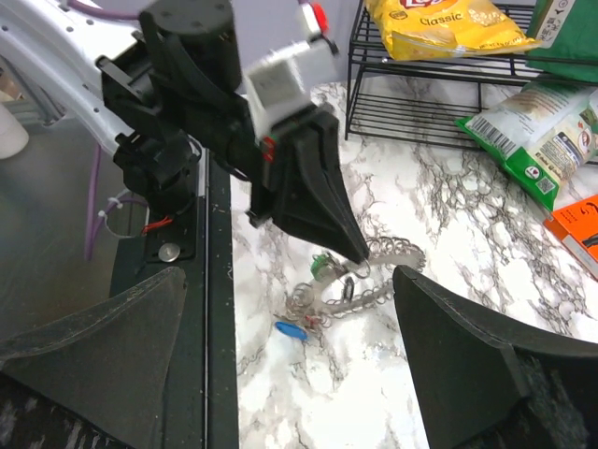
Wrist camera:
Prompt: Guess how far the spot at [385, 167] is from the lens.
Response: about 57.5 cm

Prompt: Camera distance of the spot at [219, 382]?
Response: about 41.1 cm

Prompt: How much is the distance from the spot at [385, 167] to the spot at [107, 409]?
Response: about 53.5 cm

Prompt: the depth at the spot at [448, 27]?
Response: about 47.1 cm

